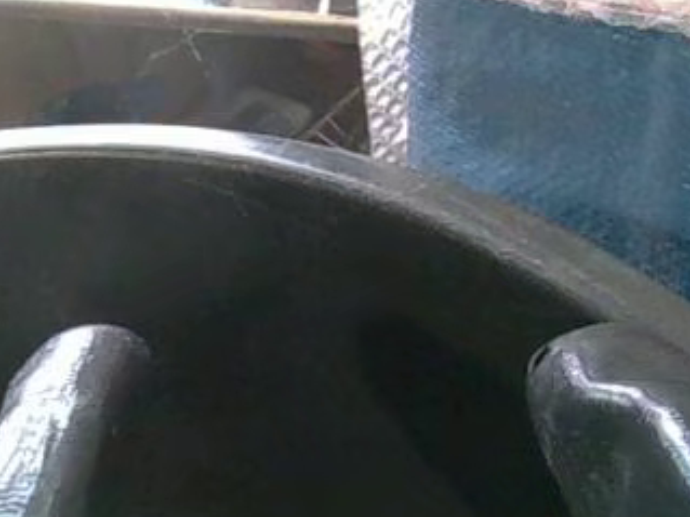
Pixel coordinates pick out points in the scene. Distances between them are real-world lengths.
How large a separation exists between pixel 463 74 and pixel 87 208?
0.12 metres

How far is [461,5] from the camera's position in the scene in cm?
23.0

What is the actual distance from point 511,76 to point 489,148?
2.7cm

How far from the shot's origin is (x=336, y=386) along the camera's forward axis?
0.18 m

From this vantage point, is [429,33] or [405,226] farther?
[429,33]

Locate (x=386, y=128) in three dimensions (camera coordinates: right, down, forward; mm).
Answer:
(15, -49, 340)

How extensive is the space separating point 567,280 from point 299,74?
0.968ft

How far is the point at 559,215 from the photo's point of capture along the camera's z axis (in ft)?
0.81

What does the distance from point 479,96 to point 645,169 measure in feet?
0.17

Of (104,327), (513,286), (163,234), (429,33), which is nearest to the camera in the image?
(104,327)

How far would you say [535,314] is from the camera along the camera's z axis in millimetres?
129

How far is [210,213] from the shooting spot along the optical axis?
0.17 m

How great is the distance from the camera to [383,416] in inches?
6.86

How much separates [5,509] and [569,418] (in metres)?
0.06

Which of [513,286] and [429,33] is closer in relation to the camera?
[513,286]

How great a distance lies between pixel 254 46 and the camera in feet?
1.32

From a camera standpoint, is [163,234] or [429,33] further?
[429,33]

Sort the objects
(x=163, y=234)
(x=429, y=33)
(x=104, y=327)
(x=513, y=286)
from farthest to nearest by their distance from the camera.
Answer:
(x=429, y=33), (x=163, y=234), (x=513, y=286), (x=104, y=327)

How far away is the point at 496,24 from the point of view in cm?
22.4

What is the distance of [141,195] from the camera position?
0.17m

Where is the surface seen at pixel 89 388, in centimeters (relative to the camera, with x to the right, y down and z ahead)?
(-2.3, 1.2, 7.8)

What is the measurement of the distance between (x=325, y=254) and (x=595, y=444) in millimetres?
78

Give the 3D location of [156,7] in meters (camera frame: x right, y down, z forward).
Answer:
(-0.091, -0.121, 0.422)
